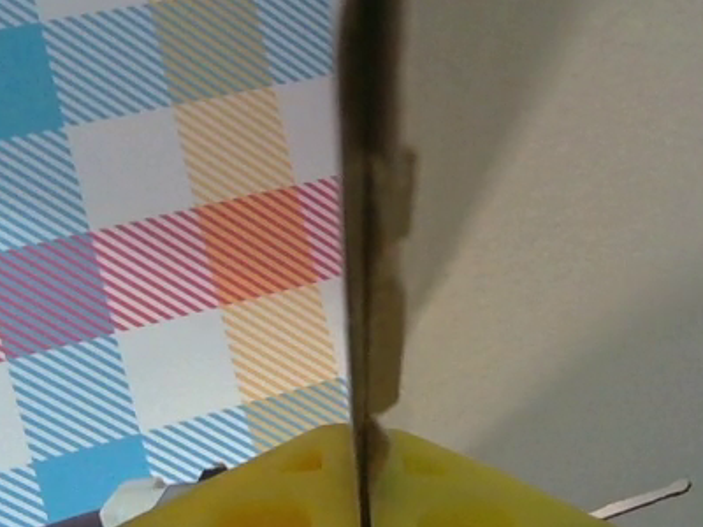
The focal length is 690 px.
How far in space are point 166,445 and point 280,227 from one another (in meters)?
0.208

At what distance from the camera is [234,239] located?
591 mm

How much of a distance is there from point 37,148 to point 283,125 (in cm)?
20.1

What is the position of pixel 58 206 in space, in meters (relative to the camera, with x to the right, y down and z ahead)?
(-0.239, -0.047, 0.560)

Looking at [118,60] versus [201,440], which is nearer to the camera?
[118,60]

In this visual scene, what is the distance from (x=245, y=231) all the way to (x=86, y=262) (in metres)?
0.131

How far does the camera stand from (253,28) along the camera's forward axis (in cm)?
57.7

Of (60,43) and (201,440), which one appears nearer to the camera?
(60,43)

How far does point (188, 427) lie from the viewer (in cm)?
59.9

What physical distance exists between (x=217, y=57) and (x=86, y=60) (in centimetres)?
10.5

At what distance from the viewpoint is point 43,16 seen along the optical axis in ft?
1.780

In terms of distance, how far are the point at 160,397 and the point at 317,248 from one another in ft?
0.597

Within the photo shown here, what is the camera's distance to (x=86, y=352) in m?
0.575

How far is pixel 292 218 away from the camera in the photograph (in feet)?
1.965

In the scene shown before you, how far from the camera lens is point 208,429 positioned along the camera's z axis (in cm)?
60.2

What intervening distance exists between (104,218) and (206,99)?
130mm

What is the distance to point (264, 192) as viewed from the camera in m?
0.592

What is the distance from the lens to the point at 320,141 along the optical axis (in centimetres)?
59.7

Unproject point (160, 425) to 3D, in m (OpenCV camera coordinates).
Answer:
(-0.160, 0.136, 0.593)

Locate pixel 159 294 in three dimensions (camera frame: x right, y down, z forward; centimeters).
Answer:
(-16.1, 2.5, 58.2)
